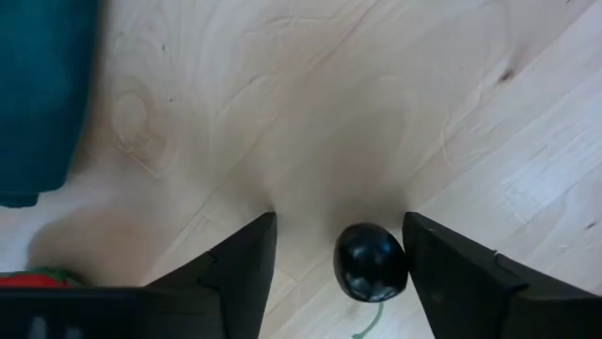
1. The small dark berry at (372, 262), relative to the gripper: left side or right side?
My answer: right.
